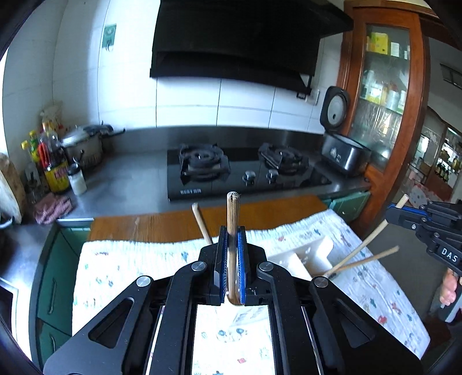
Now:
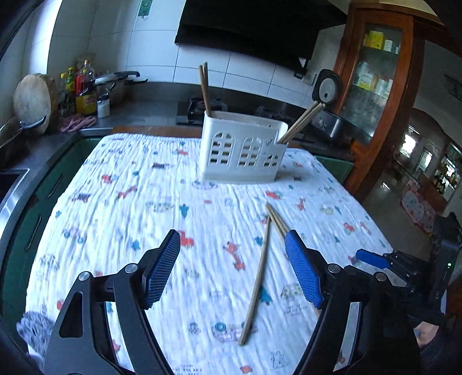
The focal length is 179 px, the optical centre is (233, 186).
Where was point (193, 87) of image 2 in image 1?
[181, 131]
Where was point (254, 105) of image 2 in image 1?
[256, 140]
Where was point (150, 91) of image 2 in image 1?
[131, 141]
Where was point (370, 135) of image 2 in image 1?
[384, 156]
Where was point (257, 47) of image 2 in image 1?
[253, 69]
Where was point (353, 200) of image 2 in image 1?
[386, 275]
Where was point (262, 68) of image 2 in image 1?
[260, 94]
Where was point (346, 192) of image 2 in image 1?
[378, 264]
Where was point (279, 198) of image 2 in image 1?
hidden
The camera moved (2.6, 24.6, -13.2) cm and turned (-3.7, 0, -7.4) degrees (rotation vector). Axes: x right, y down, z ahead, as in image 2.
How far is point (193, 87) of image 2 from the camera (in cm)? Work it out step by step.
Same point in image 1: (181, 131)
Lens distortion: too large to triangulate
Depth by eye ≈ 98.5 cm
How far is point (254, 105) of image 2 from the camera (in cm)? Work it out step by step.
Same point in image 1: (256, 140)
Lens distortion: too large to triangulate
Depth by eye ≈ 115.5 cm
